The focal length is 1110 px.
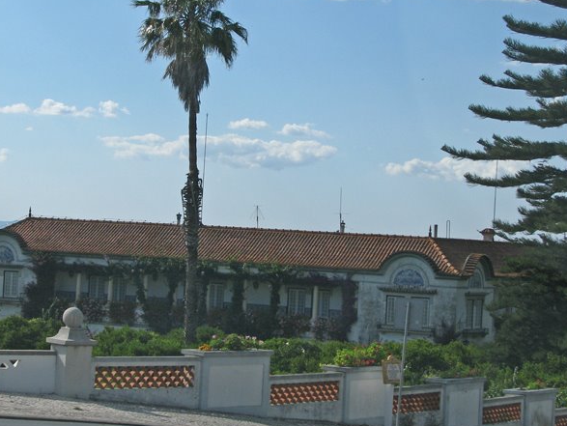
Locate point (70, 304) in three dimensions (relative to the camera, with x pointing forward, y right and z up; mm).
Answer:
(54455, -10464, -4516)

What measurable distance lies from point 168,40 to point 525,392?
54.4 feet

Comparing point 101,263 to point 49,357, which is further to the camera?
point 101,263

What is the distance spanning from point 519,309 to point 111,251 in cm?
2028

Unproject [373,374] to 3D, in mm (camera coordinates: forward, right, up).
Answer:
(24839, 2005, -3601)

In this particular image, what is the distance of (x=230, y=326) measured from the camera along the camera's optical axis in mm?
51573

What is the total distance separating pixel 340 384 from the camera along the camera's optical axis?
2407 cm

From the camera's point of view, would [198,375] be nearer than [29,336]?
Yes

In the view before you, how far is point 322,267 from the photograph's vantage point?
51.2 metres

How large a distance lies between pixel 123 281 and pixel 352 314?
11866mm

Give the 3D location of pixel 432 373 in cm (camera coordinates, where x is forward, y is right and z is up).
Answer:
(3220, 430, -464)

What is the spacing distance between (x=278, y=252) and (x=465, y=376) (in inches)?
917

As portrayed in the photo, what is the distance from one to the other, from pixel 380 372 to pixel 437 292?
80.0ft

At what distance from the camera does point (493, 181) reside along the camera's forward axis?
47340mm

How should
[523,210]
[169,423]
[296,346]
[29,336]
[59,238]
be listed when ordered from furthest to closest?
[59,238], [523,210], [296,346], [29,336], [169,423]

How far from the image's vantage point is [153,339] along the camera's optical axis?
33.5 metres

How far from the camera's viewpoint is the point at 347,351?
88.8 feet

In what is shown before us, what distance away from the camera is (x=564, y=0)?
47.0 meters

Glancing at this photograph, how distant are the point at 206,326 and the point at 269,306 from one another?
14.3 feet

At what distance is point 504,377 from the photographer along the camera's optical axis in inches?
1490

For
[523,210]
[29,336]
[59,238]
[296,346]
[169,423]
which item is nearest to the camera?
[169,423]

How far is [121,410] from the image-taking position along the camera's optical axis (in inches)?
775

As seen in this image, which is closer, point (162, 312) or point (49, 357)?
point (49, 357)
